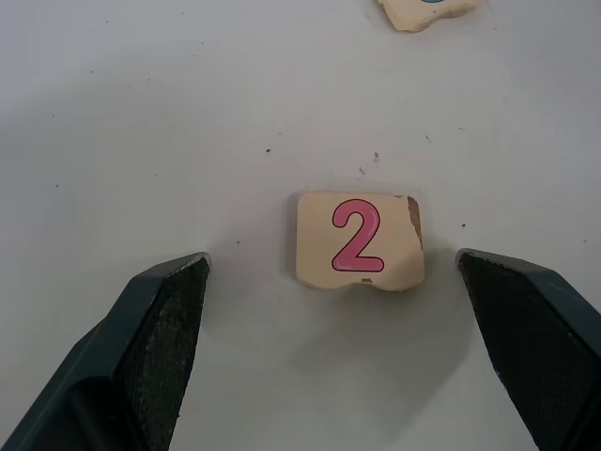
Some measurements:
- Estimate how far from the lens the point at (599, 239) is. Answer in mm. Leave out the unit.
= 103
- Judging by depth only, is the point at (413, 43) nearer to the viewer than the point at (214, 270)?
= No.
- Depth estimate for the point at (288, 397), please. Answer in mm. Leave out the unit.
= 88
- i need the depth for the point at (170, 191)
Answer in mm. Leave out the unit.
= 104
